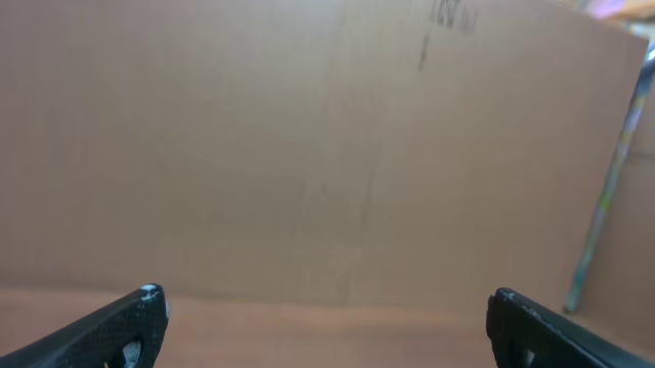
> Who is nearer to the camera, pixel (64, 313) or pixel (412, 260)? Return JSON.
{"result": "pixel (64, 313)"}
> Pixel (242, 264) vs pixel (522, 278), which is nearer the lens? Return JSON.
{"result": "pixel (242, 264)"}
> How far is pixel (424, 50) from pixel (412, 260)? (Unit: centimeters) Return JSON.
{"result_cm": 44.3}
